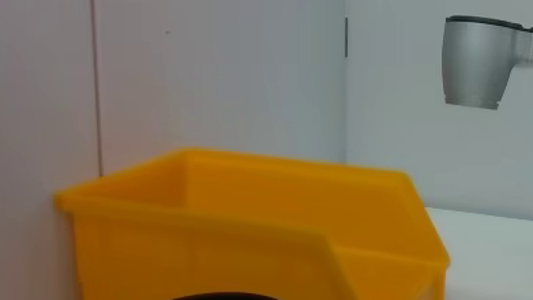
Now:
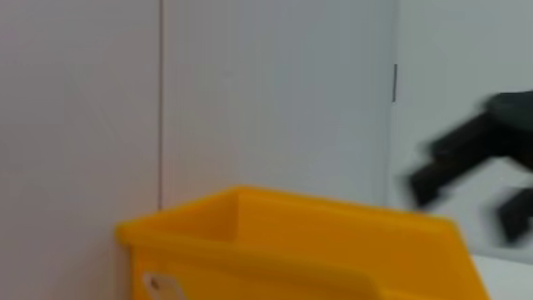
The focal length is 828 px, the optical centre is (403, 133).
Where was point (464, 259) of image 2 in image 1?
[419, 212]
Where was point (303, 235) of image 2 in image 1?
[253, 195]
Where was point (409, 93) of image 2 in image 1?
[361, 47]
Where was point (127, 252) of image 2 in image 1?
[67, 221]
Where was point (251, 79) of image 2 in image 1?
[192, 37]
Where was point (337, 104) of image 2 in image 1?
[285, 60]
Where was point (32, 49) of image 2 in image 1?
out of view
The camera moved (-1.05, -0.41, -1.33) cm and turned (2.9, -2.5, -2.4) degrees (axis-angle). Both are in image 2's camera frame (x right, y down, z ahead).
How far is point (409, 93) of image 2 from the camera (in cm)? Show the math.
Same point in image 1: (361, 47)
Lens distortion: small
Without the rotation = (361, 47) rotated by (-2.9, 2.5, 2.4) degrees = (400, 88)
Shift in x = 400 - 409 = -9 px, too small to triangulate
Depth by eye ≈ 93.5 cm
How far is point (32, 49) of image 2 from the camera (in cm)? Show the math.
Same point in image 1: out of view, so can't triangulate
Depth by eye ≈ 45.7 cm
